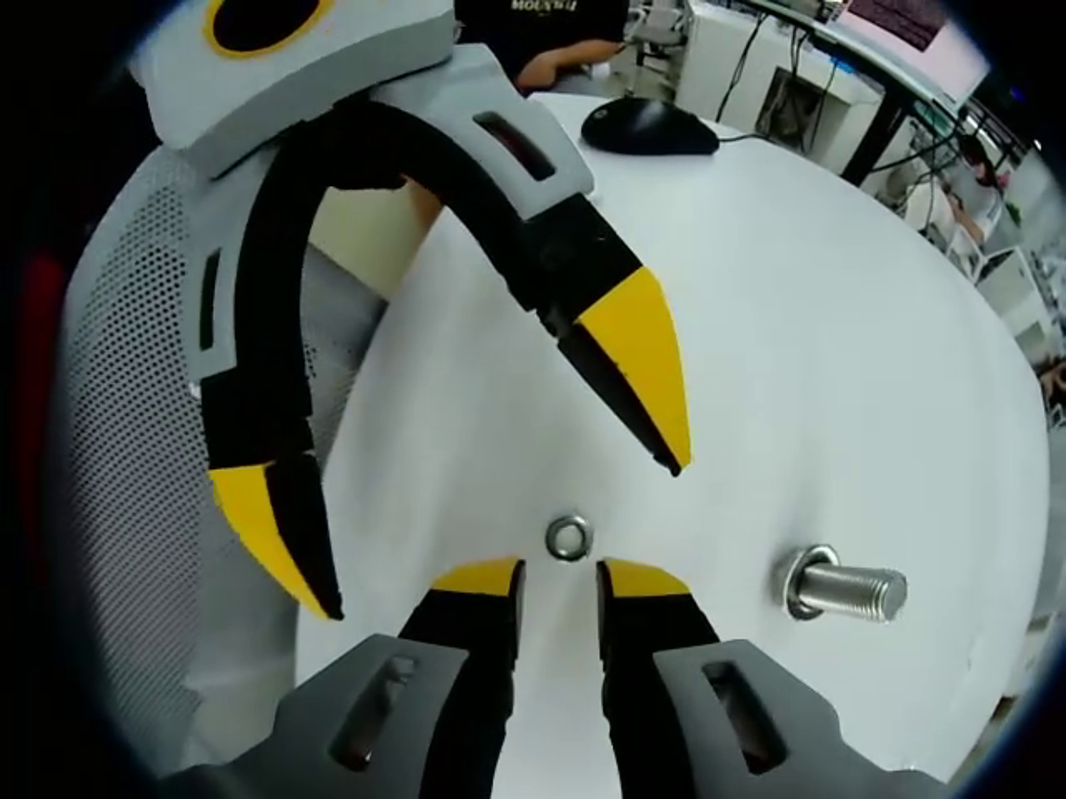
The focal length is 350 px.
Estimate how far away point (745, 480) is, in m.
0.139
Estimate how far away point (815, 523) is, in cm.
12.9
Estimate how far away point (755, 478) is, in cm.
13.8
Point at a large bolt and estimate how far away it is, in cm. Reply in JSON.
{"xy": [820, 586], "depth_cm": 9.4}
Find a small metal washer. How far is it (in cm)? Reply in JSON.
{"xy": [568, 523], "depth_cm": 13.7}
